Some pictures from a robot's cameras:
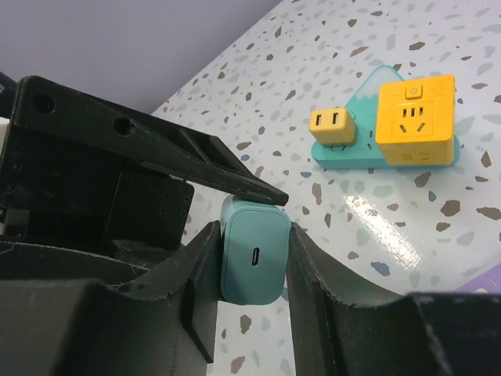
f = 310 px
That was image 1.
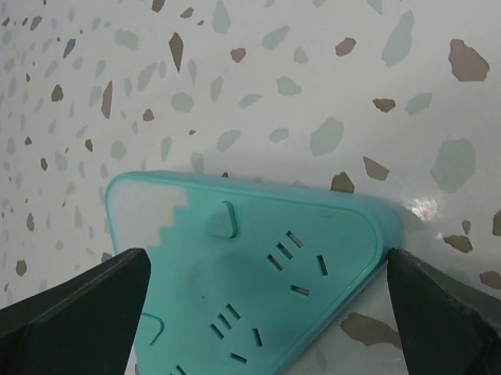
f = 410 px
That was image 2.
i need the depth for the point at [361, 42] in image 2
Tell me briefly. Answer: Around 18.1 centimeters.
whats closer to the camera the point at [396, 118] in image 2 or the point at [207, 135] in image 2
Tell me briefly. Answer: the point at [396, 118] in image 2
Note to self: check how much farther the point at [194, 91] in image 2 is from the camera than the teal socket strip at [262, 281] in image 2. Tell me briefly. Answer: Just about 9.0 centimeters.
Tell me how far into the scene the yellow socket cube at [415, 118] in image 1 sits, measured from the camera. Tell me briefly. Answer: 25.4 centimeters or so.
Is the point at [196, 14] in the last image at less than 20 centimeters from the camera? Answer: No
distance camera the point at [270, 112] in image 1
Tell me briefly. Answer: Roughly 48.2 centimeters.
